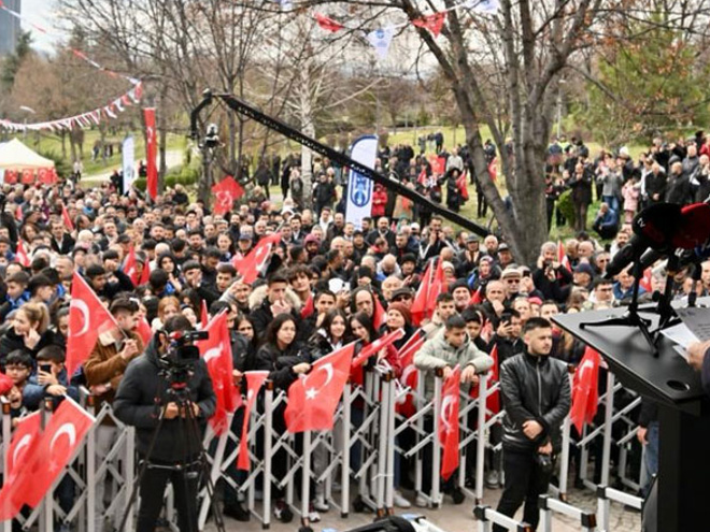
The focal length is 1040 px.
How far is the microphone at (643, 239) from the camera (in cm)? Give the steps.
Edge pixels: (656, 202), (612, 277)
Physical span across the line of sight ≈ 24.5 cm
Span in pixels = √((656 - 612)² + (277 - 202)²) = 87 px
Distance from the camera = focal length × physical span / span in pixels = 1040 × 24.5 / 87 = 292.9 cm
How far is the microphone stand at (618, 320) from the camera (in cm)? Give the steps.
Edge pixels: (650, 265), (651, 349)
Physical span across the line of sight ≈ 24.9 cm
Span in pixels = √((651 - 650)² + (349 - 265)²) = 84 px
Distance from the camera = focal length × physical span / span in pixels = 1040 × 24.9 / 84 = 308.3 cm
